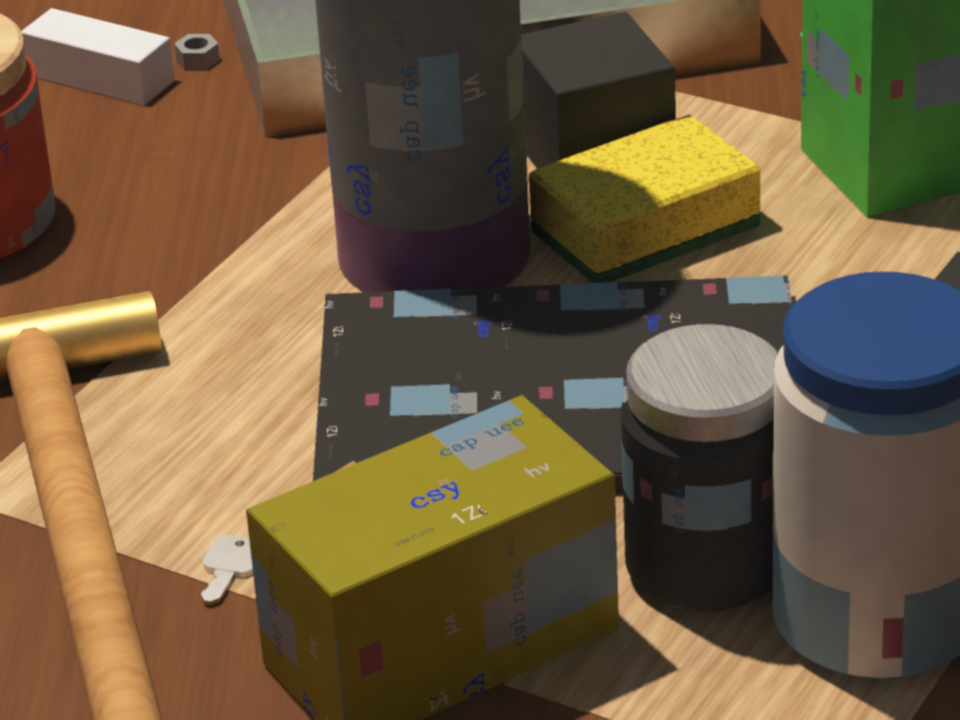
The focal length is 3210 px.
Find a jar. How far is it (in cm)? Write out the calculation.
Pixel: (700, 467)
Endpoints: (694, 610), (700, 325)
Span in the image = sqrt((700 - 694)^2 + (610 - 325)^2) = 285 px
Actual span ≈ 11.0 cm
Depth = focal length * actual span / span in the image = 3210 * 11.0 / 285 = 123.9 cm
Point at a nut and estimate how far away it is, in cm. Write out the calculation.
Pixel: (197, 52)
Endpoints: (175, 52), (218, 52)
Span in the image = 218 - 175 = 43 px
Actual span ≈ 2.2 cm
Depth = focal length * actual span / span in the image = 3210 * 2.2 / 43 = 164.2 cm
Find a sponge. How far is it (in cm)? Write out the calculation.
Pixel: (644, 199)
Endpoints: (539, 237), (752, 161)
Span in the image = sqrt((752 - 539)^2 + (237 - 161)^2) = 226 px
Actual span ≈ 10.2 cm
Depth = focal length * actual span / span in the image = 3210 * 10.2 / 226 = 144.9 cm
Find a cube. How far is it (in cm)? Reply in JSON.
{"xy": [592, 86], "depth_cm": 146.6}
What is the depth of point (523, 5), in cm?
164.6
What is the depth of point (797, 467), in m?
1.168
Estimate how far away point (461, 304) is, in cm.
141.1
